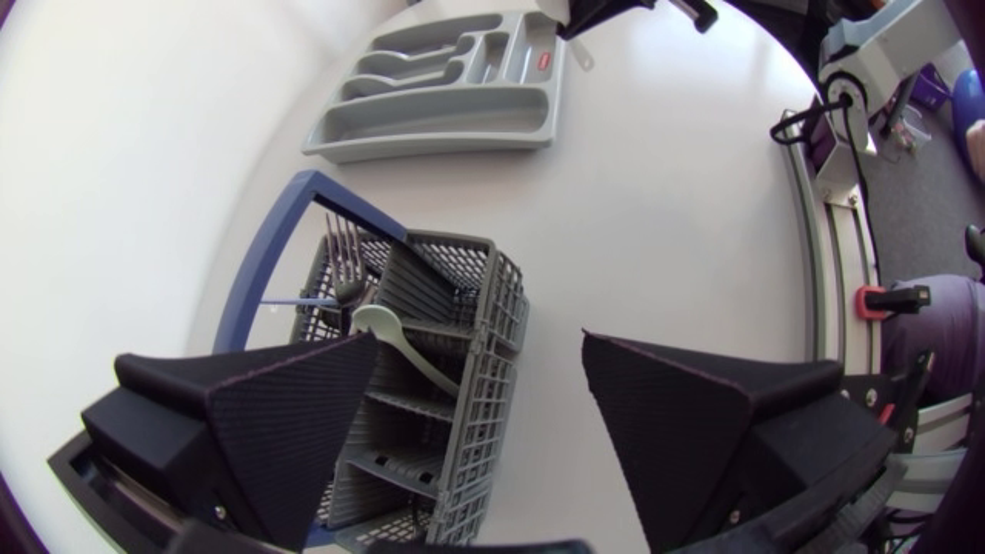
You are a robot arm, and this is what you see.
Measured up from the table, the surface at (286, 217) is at 8.3 in.
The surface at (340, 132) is 0.7 in above the table.
